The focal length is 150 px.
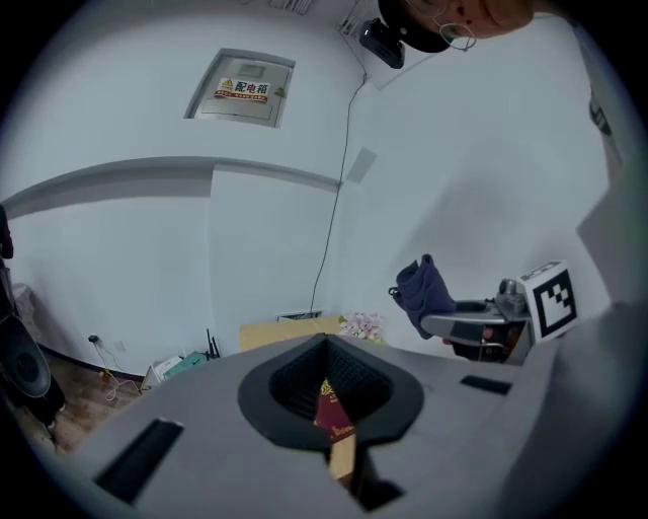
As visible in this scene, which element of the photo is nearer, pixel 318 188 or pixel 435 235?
pixel 435 235

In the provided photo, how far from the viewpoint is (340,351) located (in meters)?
0.085

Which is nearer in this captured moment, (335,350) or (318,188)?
(335,350)

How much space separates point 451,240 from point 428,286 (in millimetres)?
425

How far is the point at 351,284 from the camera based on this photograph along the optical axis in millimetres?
876

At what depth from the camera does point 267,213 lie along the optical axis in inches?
27.87

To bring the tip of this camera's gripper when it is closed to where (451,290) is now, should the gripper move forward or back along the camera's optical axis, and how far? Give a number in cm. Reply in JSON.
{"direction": "forward", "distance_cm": 31.3}

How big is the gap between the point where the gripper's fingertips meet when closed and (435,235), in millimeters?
556

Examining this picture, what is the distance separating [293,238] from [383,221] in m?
0.460

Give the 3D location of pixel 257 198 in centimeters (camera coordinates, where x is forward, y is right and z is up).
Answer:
(67.2, -31.8, 29.6)

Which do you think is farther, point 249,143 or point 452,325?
point 249,143

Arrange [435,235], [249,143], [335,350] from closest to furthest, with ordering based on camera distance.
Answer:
[335,350]
[435,235]
[249,143]

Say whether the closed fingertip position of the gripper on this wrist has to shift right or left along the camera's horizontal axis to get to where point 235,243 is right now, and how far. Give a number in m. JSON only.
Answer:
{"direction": "left", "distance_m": 0.434}

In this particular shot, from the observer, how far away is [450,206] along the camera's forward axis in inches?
16.61

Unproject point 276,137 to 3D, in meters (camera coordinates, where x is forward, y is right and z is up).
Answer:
(0.594, -0.222, 0.581)

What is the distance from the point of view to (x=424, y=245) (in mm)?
515

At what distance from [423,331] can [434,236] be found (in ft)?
1.486

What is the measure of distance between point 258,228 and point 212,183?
0.309 metres

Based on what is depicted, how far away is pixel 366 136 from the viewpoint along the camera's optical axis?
64.1 centimetres

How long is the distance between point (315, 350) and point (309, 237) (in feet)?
2.493

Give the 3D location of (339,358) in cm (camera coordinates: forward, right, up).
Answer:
(8.5, 1.0, -6.1)

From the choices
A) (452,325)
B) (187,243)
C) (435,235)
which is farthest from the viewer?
(187,243)

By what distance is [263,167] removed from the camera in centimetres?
64.1

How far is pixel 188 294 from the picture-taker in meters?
0.655

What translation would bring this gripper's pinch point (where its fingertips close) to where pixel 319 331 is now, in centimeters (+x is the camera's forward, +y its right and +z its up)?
(54.9, -2.8, -27.7)

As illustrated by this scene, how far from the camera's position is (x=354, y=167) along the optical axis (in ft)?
2.425

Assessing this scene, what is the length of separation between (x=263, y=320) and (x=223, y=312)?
0.228 meters
